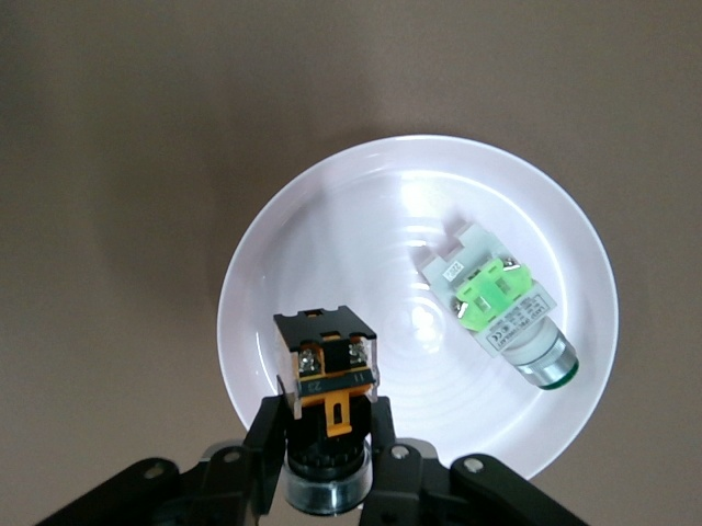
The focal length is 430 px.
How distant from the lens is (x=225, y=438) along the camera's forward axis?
0.222 meters

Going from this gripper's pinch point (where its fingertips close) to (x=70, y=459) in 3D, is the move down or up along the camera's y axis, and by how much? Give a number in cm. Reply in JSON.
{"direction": "down", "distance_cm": 4.4}

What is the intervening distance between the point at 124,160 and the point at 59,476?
17.2 cm

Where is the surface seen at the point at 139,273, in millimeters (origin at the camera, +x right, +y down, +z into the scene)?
(-103, 4, 204)

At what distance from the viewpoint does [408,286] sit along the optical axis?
0.206 metres

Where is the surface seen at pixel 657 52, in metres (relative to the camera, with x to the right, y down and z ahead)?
(0.136, -0.095, 0.188)

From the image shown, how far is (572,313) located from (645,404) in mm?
74

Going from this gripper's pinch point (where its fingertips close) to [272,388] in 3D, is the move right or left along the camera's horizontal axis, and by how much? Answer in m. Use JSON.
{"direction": "left", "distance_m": 0.029}

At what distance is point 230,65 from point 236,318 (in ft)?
0.372

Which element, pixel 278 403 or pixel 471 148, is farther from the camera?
pixel 471 148

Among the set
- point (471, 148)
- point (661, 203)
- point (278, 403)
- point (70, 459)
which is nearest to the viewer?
point (278, 403)

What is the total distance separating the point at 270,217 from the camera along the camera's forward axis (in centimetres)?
18.5

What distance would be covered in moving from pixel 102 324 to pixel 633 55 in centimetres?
27.9

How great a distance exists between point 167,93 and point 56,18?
0.177 feet

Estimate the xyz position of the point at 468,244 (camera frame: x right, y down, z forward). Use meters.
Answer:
(0.050, -0.009, 0.185)

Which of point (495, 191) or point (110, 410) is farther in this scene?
point (110, 410)

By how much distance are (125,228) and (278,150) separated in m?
0.082

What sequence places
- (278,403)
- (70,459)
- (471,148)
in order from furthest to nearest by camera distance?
1. (70,459)
2. (471,148)
3. (278,403)

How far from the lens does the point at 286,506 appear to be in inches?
9.12

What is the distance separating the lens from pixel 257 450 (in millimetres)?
121

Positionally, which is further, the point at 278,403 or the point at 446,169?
the point at 446,169

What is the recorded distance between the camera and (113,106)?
18.9 centimetres

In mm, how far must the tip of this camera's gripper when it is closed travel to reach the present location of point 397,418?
68

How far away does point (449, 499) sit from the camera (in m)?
0.104

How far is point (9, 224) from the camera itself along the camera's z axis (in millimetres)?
198

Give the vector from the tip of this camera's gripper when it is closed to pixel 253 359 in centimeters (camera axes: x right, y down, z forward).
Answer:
(-3.7, -1.4, 3.9)

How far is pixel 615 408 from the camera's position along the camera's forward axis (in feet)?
0.730
